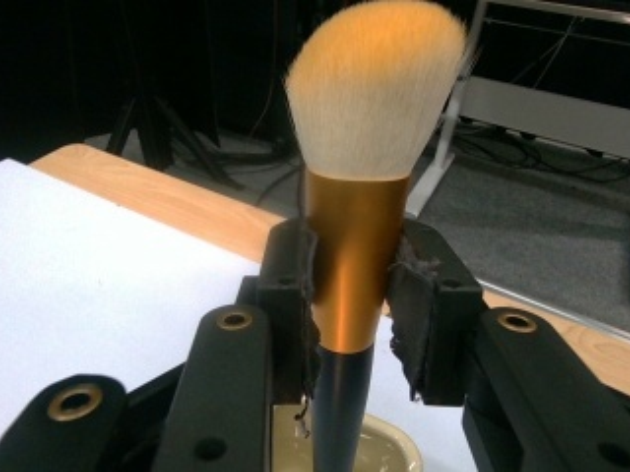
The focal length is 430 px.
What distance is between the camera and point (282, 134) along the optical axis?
5.686 feet

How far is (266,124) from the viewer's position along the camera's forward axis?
172.4 centimetres

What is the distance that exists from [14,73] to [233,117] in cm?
79.5

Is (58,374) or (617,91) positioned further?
(617,91)

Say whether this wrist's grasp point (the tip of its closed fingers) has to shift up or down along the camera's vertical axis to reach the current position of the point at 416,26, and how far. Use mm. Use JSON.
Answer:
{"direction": "up", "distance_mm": 43}

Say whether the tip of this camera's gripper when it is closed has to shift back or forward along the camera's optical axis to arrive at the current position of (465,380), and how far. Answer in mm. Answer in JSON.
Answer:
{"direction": "back", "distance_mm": 36}

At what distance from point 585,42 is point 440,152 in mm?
564

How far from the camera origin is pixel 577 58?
141.4 cm

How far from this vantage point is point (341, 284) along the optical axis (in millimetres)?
95

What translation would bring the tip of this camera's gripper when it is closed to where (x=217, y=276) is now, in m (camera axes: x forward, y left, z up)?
(0.303, 0.102, -0.031)

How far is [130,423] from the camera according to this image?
0.199 ft

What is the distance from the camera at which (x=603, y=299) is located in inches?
49.69

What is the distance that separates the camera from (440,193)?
5.328 ft

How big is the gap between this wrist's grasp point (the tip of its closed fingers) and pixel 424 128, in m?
0.046

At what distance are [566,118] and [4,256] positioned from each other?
5.326 feet

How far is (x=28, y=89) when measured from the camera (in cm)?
112.6

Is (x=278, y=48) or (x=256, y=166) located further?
(x=256, y=166)

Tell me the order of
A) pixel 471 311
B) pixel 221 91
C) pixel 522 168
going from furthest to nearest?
pixel 522 168, pixel 221 91, pixel 471 311

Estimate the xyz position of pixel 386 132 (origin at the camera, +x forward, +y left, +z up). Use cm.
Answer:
(7.7, -1.3, 1.8)

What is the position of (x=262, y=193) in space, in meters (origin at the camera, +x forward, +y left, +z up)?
(1.593, 0.194, 0.158)

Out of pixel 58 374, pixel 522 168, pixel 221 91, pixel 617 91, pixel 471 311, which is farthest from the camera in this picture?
pixel 522 168

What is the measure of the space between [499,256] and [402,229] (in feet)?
4.606

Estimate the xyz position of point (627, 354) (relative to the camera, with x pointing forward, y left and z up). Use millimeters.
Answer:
(396, -288, -110)

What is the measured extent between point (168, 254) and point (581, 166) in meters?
1.933

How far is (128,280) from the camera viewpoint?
405 mm

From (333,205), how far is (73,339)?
349 mm

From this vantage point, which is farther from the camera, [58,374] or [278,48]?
[278,48]
